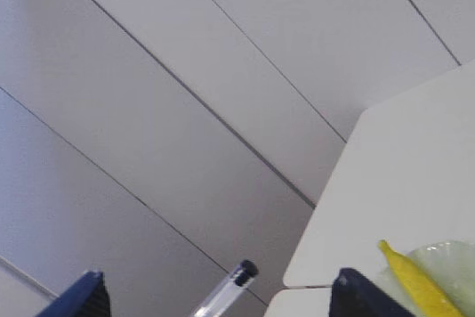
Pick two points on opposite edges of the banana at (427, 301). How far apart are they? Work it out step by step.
Actual size ≈ 4.2 cm
Opposite edges: (419, 309), (441, 289)
Size in pixels = sqrt((441 - 419)^2 + (309 - 289)^2) = 30 px
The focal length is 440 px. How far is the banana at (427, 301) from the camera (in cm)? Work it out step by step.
Depth = focal length * actual size / size in pixels = 440 * 4.2 / 30 = 61.6 cm
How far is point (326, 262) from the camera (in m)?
0.928
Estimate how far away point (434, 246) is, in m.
0.649
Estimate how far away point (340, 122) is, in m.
1.403
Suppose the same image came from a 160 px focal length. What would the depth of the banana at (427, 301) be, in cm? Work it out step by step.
Depth = focal length * actual size / size in pixels = 160 * 4.2 / 30 = 22.4 cm
